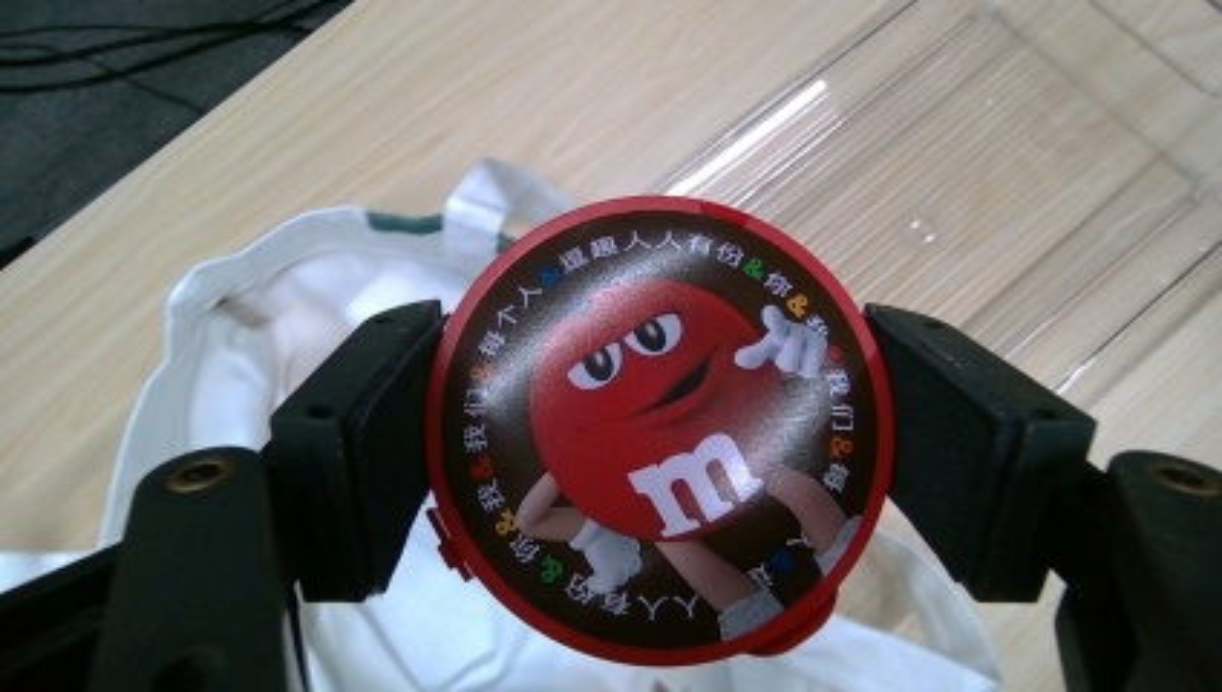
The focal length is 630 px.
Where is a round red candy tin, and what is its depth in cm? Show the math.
Pixel: (658, 399)
Edges: (427, 431), (889, 431)
Apparent span = 889 − 427 = 462 px
True span ≈ 6.4 cm
Depth = focal length × true span ÷ apparent span = 630 × 6.4 ÷ 462 = 8.7 cm
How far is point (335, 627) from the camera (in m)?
0.289
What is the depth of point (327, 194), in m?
0.358
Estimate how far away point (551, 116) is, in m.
0.357
